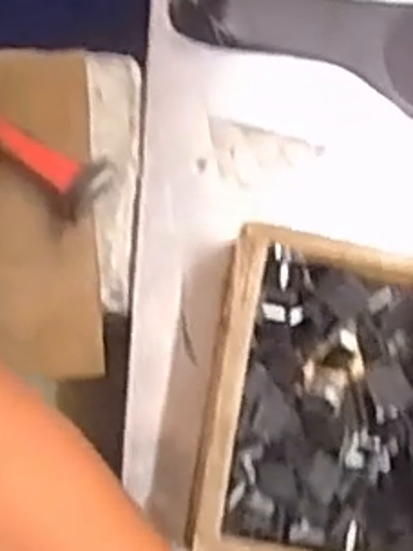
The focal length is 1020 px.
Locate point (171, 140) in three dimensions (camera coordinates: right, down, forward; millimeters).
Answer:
(-22, -82, 620)

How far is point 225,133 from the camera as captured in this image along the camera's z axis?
24.54 inches

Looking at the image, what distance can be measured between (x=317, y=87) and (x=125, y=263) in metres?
0.164

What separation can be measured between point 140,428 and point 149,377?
0.096 ft

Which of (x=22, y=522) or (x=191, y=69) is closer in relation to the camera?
(x=22, y=522)

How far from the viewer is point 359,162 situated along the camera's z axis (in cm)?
62.2

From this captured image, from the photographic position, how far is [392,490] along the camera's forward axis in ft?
1.809

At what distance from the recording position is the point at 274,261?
566 mm

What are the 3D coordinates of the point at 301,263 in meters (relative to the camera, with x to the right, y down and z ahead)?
(0.052, -0.007, 0.568)

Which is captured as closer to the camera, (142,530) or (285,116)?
(142,530)

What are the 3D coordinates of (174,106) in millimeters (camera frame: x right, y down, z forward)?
(-19, -104, 623)

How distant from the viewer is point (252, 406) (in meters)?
0.559

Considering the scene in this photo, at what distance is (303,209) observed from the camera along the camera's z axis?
2.022 ft

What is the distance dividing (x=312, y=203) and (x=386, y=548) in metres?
0.199

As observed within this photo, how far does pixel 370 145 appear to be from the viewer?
62.6 cm

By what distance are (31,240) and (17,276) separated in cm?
2.2

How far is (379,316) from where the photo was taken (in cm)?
58.5

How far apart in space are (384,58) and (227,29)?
101mm

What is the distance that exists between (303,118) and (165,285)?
0.132 metres

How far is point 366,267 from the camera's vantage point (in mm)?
560

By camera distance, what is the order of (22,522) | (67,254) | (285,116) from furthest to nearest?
(285,116) → (67,254) → (22,522)

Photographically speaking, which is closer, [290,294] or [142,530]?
[142,530]

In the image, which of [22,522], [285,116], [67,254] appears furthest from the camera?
[285,116]
